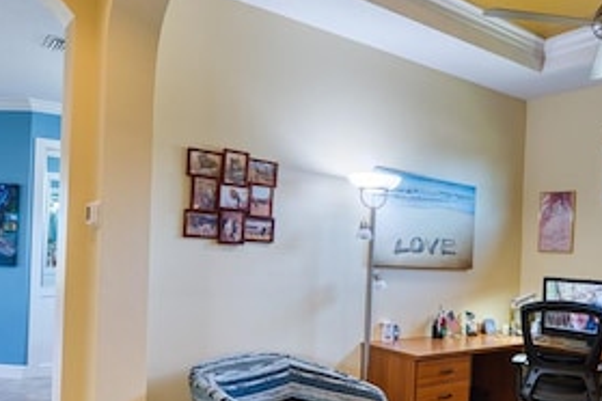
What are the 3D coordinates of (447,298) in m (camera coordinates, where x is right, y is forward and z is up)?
(1.13, 4.09, -0.75)

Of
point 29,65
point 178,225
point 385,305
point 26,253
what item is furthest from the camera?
point 26,253

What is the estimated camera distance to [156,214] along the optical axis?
10.1ft

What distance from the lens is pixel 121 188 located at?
2.66 m

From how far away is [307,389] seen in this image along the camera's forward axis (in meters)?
3.00

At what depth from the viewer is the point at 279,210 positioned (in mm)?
3441

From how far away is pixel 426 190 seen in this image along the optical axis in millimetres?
4000

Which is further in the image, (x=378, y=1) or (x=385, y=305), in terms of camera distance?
(x=385, y=305)

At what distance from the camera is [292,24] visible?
356cm

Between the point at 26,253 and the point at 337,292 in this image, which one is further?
the point at 26,253

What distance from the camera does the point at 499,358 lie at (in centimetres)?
414

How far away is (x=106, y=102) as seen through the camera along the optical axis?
2670 mm

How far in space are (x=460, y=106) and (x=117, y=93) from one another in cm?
258

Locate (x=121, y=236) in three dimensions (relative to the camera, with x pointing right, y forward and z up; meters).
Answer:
(-0.74, 2.65, -0.17)

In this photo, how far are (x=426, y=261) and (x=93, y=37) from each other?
2.44 m

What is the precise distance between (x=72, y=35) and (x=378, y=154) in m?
1.89

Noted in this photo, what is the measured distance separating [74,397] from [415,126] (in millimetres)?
2682

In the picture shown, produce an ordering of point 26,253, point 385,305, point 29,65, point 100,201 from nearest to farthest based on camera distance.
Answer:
point 100,201
point 385,305
point 29,65
point 26,253

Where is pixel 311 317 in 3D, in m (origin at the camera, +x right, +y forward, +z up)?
(0.10, 3.52, -0.75)

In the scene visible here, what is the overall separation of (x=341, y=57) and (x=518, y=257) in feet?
7.37

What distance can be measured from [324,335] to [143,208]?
146cm

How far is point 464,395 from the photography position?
11.1 ft

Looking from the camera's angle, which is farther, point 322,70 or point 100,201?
point 322,70
